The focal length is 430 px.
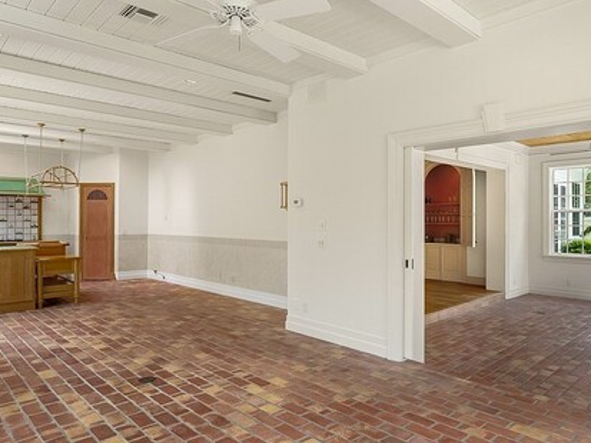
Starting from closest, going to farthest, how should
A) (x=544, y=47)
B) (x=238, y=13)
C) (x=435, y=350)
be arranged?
(x=238, y=13) < (x=544, y=47) < (x=435, y=350)

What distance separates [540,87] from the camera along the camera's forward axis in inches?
126

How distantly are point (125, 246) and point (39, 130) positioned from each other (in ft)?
10.3

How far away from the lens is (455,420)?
115 inches

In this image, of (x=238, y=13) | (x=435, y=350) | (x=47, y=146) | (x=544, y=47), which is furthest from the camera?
(x=47, y=146)

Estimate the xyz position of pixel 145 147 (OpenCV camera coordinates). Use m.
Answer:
(-3.20, -1.59, 9.63)

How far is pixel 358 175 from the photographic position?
182 inches

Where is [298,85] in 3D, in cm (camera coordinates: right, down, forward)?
(5, -168, 531)

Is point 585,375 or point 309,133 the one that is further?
point 309,133

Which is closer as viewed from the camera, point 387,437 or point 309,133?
point 387,437

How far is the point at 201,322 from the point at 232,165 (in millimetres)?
3159

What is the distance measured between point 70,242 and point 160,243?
2.30m

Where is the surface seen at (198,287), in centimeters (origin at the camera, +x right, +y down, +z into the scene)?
(-193, 135, 892)

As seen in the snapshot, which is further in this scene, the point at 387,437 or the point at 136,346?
the point at 136,346

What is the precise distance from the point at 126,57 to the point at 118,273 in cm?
704

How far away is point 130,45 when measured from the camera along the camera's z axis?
13.8ft

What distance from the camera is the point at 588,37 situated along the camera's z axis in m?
2.95

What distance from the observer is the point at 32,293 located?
7.06 metres

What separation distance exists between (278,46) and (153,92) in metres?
3.16

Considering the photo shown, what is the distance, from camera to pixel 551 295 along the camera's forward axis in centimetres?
765

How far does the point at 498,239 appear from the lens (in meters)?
7.52

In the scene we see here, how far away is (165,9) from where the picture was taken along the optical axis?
129 inches

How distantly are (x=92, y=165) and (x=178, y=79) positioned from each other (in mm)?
6298
